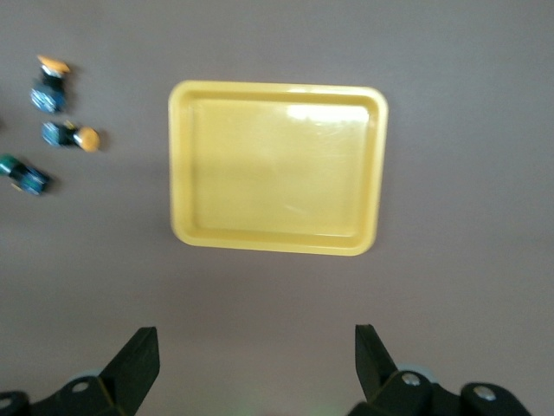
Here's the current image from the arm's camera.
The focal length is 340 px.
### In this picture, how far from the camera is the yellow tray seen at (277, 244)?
Approx. 55.6 cm.

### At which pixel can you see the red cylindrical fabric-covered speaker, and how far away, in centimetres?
Red cylindrical fabric-covered speaker not found.

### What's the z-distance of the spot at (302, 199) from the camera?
Approx. 56.2 cm.

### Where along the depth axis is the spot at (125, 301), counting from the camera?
Approx. 63.1 cm.

